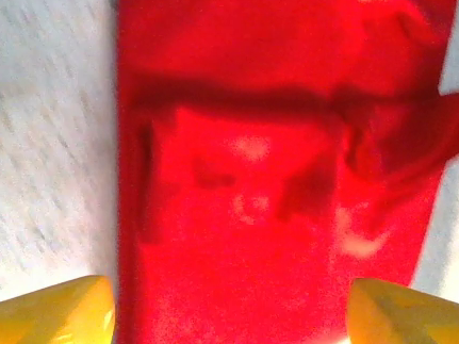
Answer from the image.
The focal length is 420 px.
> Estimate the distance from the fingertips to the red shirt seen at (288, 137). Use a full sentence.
The red shirt seen at (288, 137) sits 9.2 centimeters from the gripper's fingertips.
